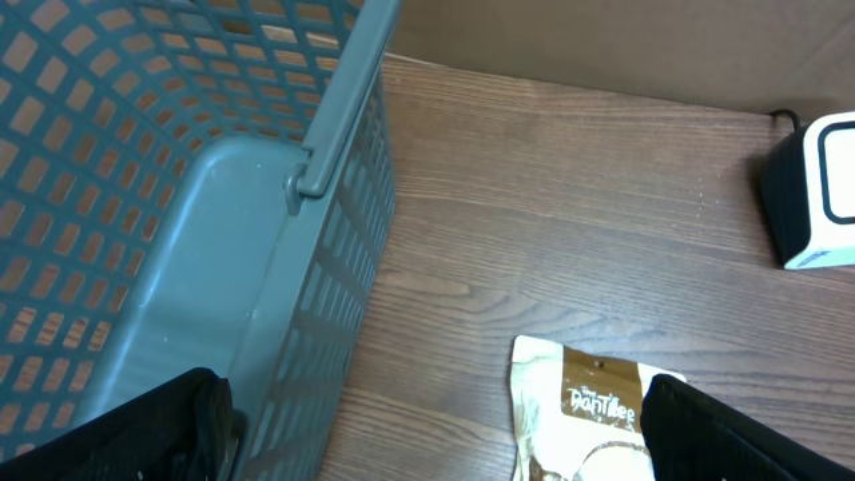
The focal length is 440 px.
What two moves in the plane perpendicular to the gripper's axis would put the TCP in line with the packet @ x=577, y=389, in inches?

It's 5.0 in to the right and 8.0 in down in the gripper's frame.

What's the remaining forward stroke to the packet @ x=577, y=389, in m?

About 0.205 m.

